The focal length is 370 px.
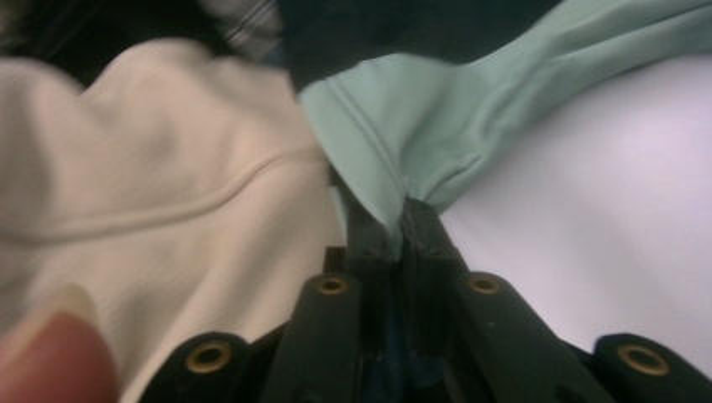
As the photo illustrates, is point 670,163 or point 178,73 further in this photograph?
point 178,73

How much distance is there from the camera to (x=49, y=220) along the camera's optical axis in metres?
0.202

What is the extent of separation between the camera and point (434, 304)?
0.254 ft

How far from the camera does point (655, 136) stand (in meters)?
0.157

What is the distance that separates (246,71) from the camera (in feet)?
0.986

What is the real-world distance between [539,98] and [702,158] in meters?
0.067

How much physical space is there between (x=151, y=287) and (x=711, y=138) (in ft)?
0.862

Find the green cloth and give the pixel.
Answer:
(420, 141)

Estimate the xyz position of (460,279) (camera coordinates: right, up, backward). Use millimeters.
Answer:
(21, -15, -71)

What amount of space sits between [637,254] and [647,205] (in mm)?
22

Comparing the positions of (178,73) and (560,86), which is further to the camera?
(178,73)

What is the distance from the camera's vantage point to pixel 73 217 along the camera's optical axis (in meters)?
0.203

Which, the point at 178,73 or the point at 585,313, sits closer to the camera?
the point at 585,313

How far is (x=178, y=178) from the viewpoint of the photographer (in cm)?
22.1

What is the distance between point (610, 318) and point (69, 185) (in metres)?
0.282

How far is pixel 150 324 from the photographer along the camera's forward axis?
0.602 ft

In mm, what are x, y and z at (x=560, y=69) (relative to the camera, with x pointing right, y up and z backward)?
(96, 62, -170)

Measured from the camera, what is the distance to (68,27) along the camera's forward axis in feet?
1.237
